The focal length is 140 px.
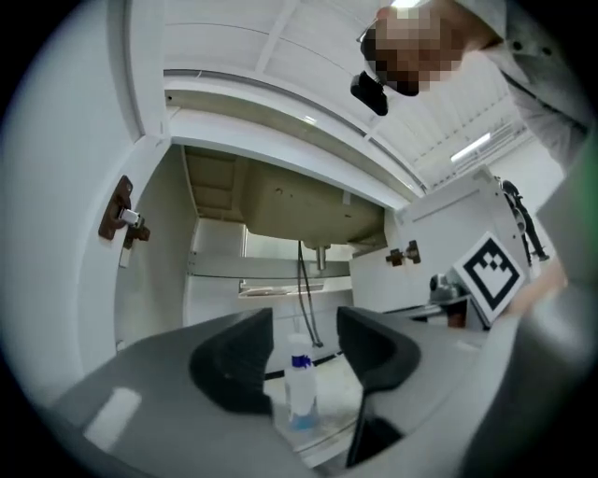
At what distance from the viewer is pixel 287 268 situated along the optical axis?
616 millimetres

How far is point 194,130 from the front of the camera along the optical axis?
15.5 centimetres

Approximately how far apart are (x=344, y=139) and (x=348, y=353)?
14.63 inches

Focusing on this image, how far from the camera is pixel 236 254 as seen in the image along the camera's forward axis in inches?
22.15

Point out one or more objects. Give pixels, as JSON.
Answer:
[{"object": "bottle", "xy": [299, 392]}]

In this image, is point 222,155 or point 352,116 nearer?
point 222,155

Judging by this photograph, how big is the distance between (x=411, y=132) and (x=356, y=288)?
3.34m

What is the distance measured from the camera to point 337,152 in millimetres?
300

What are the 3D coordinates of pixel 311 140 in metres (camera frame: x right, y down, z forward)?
(0.023, -0.211, 0.268)

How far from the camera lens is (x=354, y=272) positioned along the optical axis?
1.683 feet

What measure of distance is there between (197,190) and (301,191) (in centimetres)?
33.9

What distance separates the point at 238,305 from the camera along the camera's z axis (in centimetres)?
50.4

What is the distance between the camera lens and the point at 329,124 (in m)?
1.70

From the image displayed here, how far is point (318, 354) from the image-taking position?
0.59 metres

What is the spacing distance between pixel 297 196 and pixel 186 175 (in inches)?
12.04

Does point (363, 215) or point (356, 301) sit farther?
point (356, 301)

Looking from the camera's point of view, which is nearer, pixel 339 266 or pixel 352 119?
pixel 339 266

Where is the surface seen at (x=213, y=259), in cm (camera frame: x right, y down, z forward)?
(-33.5, 8.1, 48.8)
